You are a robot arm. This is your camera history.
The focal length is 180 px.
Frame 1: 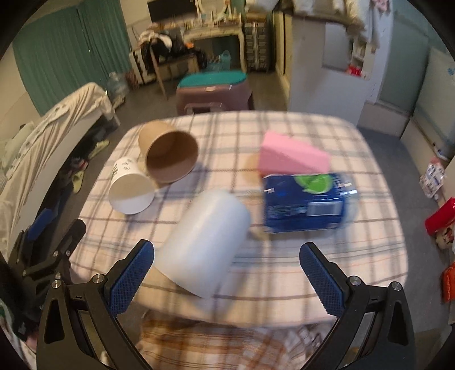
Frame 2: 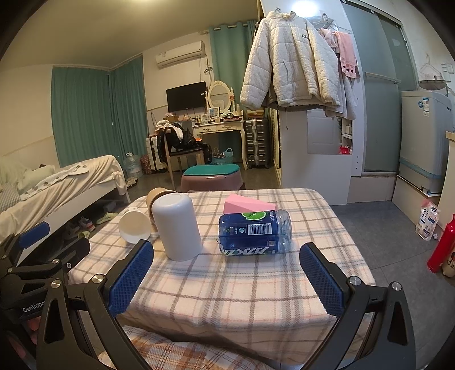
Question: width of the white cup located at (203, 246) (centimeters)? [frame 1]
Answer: 6.4 centimetres.

